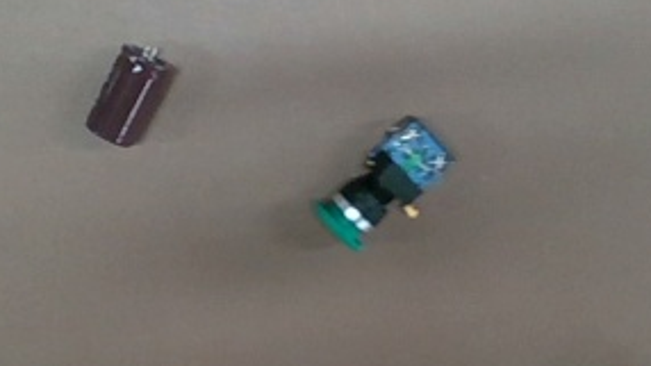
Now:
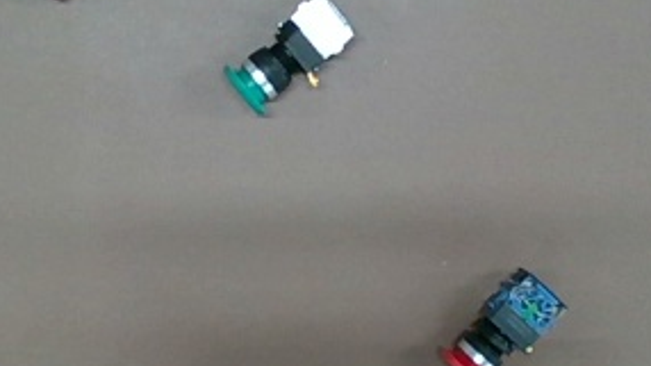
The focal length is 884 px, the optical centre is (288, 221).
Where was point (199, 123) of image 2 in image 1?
[289, 258]
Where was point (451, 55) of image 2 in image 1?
[554, 168]
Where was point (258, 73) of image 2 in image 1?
[351, 210]
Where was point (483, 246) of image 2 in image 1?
[595, 358]
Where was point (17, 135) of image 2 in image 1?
[98, 284]
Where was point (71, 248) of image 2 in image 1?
out of view
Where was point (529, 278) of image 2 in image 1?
out of view
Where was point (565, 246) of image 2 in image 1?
out of view
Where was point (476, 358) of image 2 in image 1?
out of view
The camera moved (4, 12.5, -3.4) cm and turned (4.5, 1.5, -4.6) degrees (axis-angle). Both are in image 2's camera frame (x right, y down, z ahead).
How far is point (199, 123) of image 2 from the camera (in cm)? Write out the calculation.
Same point in image 1: (289, 258)
Lens distortion: small
With the camera's turn undone = (289, 258) rotated by (-4.5, -1.5, 4.6) degrees = (260, 327)
Parallax in y = 327 - 123 = 204 px
Pixels from centre = 327 - 221 = 106 px
Depth = (focal length * move down - pixels from centre * move ahead) / parallax = (884 * 12.5 - 106 * (-3.4)) / 204 = (11050 - (-360.4)) / 204 = 11410.4 / 204 = 55.9 cm
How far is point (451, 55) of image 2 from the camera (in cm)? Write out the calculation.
Same point in image 1: (554, 168)
Lens distortion: small
With the camera's turn undone = (554, 168) rotated by (-4.5, -1.5, 4.6) degrees = (529, 258)
Parallax in y = 258 - 55 = 203 px
Pixels from centre = 258 - 221 = 37 px
Depth = (focal length * move down - pixels from centre * move ahead) / parallax = (884 * 12.5 - 37 * (-3.4)) / 203 = (11050 - (-125.8)) / 203 = 11175.8 / 203 = 55.1 cm
